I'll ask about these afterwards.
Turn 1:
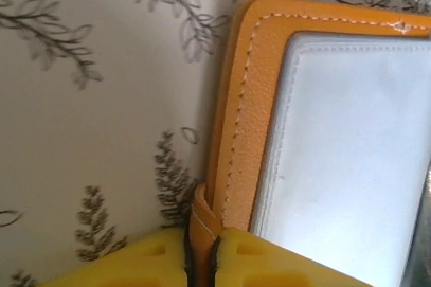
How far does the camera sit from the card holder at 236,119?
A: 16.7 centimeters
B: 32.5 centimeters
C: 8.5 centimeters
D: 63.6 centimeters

C

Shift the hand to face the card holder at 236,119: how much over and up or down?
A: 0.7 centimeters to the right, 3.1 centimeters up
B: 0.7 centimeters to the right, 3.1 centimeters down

A

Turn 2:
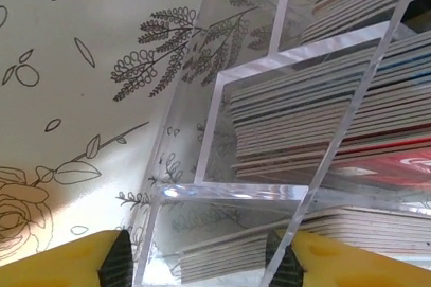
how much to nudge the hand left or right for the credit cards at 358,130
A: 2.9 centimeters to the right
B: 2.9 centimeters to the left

A

